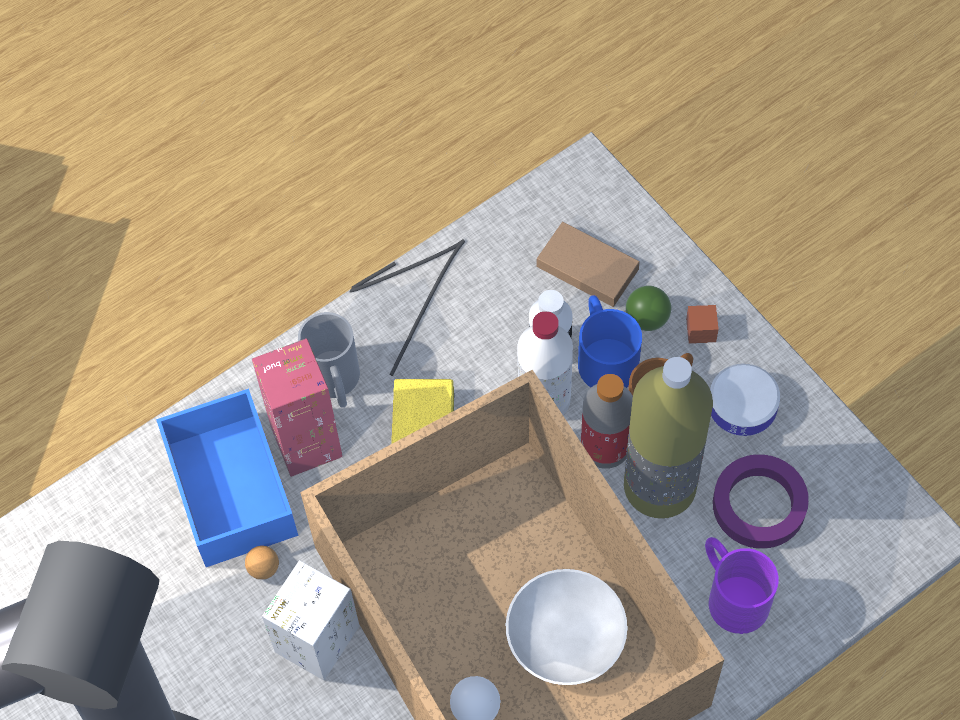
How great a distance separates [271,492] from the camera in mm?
2365

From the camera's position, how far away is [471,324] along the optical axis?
2.465m

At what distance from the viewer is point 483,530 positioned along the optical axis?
233.7cm

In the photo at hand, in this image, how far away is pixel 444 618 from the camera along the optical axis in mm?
2289

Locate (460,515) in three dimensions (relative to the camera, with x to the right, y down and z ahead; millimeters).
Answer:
(-23, 186, 2346)

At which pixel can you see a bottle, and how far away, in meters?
(667, 439), 2.140 meters

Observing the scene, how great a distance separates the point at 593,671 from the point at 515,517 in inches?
8.53

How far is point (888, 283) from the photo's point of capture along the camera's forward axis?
336.3 centimetres

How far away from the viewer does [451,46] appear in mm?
3607

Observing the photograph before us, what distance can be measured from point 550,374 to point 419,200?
4.020 ft

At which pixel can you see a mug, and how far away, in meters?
(333, 352), 2.448 meters

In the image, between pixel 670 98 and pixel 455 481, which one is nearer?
pixel 455 481

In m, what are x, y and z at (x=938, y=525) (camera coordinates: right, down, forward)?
(0.544, 0.196, 2.330)

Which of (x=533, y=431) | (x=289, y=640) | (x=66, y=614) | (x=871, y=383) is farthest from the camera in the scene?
(x=871, y=383)

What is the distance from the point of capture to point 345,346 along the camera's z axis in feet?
7.964

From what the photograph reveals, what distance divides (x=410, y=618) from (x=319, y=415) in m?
0.260

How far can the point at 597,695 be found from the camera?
2.243 meters

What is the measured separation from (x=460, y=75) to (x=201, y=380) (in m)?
0.752

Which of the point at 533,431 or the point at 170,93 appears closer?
the point at 533,431
